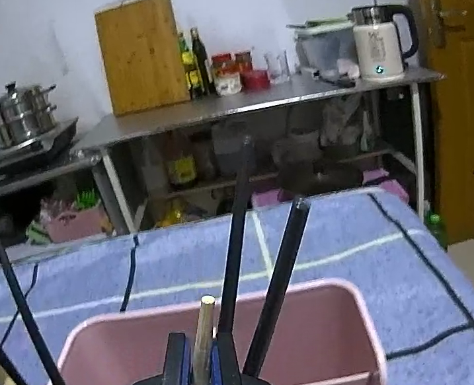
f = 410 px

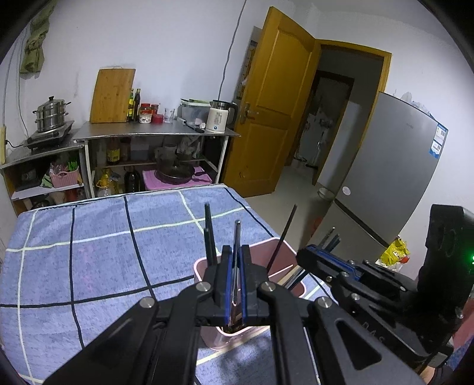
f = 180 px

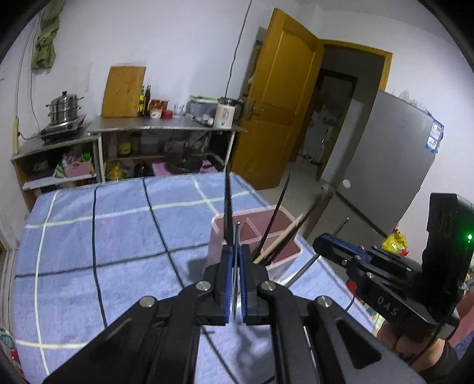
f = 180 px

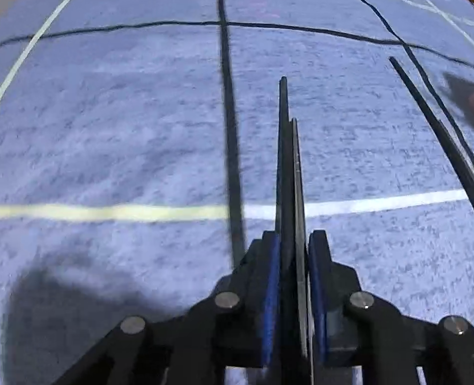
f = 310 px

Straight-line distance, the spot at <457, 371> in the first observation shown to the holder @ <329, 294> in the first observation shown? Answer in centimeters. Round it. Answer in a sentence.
The straight-line distance between the spot at <457, 371> in the first observation shown and the holder @ <329, 294> in the first observation shown is 17 centimetres.
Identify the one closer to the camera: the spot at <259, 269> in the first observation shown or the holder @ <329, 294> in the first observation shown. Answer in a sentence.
Of the spot at <259, 269> in the first observation shown and the holder @ <329, 294> in the first observation shown, nearest the camera position is the holder @ <329, 294> in the first observation shown.
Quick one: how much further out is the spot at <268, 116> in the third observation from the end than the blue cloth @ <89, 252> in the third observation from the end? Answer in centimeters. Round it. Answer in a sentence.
Taking the blue cloth @ <89, 252> in the third observation from the end as the reference, the spot at <268, 116> in the third observation from the end is farther away by 122 centimetres.
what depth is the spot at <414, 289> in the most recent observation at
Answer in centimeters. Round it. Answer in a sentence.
The photo places the spot at <414, 289> in the most recent observation at a depth of 12 centimetres.
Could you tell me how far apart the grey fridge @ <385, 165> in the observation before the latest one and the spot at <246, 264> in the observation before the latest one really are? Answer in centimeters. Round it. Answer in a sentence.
The real-world distance between the grey fridge @ <385, 165> in the observation before the latest one and the spot at <246, 264> in the observation before the latest one is approximately 113 centimetres.
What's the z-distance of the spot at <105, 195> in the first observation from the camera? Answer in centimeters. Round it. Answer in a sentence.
The camera is separated from the spot at <105, 195> in the first observation by 124 centimetres.
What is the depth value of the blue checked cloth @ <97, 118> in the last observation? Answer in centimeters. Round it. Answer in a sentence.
The blue checked cloth @ <97, 118> in the last observation appears at a camera distance of 16 centimetres.
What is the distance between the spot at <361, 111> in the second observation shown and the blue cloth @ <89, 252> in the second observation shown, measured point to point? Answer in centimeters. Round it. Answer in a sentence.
The spot at <361, 111> in the second observation shown and the blue cloth @ <89, 252> in the second observation shown are 312 centimetres apart.
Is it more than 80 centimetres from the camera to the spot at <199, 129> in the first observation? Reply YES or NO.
YES
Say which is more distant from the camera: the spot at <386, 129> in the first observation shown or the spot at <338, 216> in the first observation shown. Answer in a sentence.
As for the spot at <386, 129> in the first observation shown and the spot at <338, 216> in the first observation shown, the farther away is the spot at <386, 129> in the first observation shown.
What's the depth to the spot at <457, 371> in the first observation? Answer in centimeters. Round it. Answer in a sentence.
The estimated depth of the spot at <457, 371> in the first observation from the camera is 26 centimetres.
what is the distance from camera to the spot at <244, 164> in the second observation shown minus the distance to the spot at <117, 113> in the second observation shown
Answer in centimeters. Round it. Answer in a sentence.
Along the viewing axis, the spot at <244, 164> in the second observation shown lies beyond the spot at <117, 113> in the second observation shown by 65 centimetres.
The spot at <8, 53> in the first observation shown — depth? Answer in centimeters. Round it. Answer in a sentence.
Along the camera's viewing axis, the spot at <8, 53> in the first observation shown is 146 centimetres out.
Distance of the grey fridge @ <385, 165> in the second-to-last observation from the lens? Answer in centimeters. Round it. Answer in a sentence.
Relative to the camera, the grey fridge @ <385, 165> in the second-to-last observation sits at a depth of 77 centimetres.
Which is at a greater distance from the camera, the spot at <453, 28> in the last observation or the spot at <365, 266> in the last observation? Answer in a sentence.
Of the spot at <453, 28> in the last observation and the spot at <365, 266> in the last observation, the one sitting further away is the spot at <453, 28> in the last observation.
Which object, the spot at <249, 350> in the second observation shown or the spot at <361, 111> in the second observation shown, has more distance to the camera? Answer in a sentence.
Out of the spot at <249, 350> in the second observation shown and the spot at <361, 111> in the second observation shown, the one further from the camera is the spot at <361, 111> in the second observation shown.
